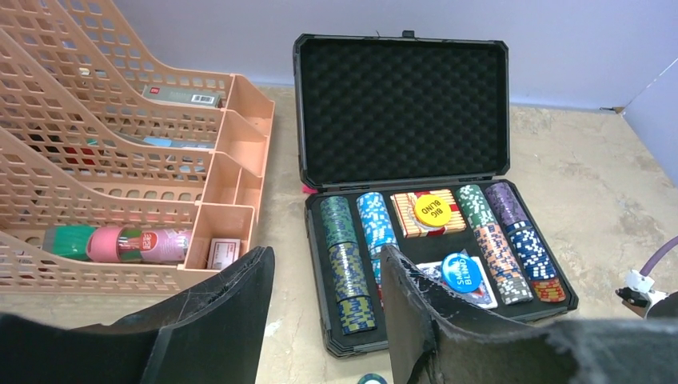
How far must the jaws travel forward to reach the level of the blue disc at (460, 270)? 13.1 cm.
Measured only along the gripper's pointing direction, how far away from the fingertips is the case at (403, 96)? 37.5 cm.
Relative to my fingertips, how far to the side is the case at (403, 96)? Right 9.7 cm.
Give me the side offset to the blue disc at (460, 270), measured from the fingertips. Right 14.8 cm.
